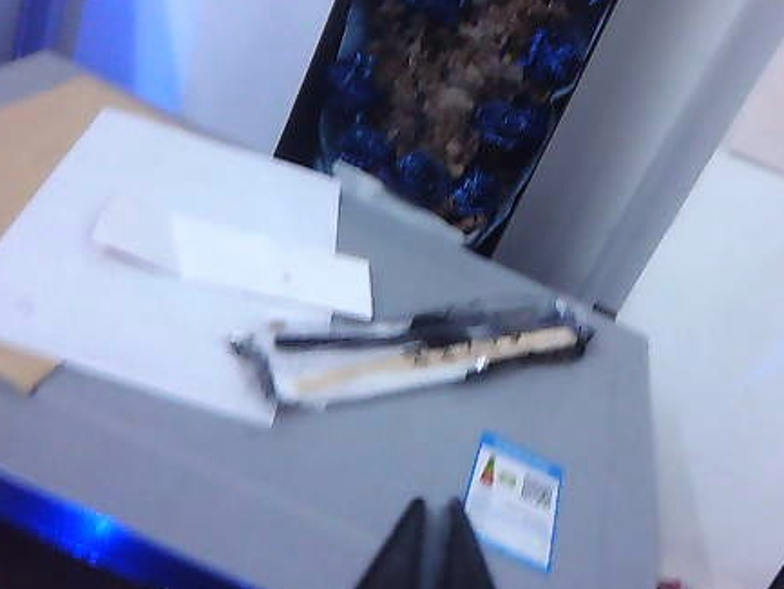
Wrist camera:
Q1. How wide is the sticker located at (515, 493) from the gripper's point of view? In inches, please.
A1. Just about 1.8 inches.

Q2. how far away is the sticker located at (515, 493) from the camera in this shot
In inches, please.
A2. About 15.3 inches from the camera.

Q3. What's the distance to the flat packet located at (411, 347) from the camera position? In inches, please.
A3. 17.0 inches or so.

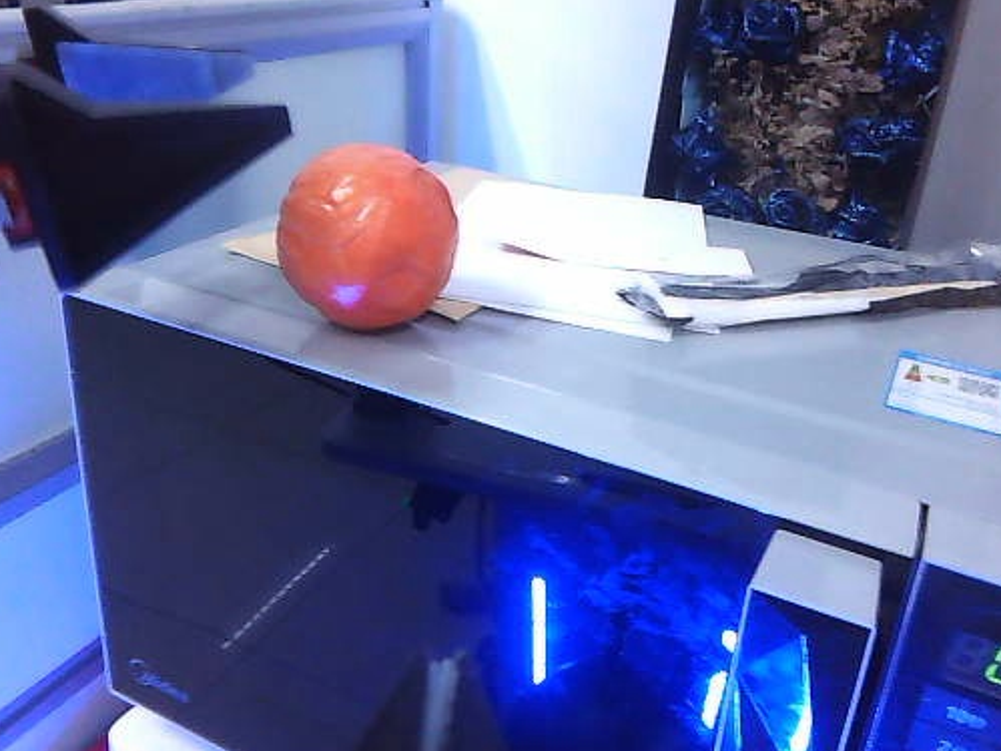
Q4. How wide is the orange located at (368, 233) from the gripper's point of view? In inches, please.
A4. Just about 2.9 inches.

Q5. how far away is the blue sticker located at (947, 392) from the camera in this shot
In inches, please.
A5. About 14.9 inches from the camera.

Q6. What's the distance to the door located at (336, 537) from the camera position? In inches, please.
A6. 15.2 inches or so.

